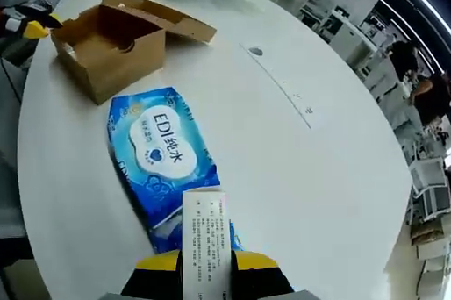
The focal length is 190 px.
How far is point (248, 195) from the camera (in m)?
0.27
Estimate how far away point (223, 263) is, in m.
0.09
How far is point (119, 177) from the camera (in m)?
0.24
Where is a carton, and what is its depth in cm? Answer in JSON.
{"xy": [110, 46], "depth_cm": 32.4}
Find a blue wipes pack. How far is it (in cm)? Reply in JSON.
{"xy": [160, 152], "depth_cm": 22.2}
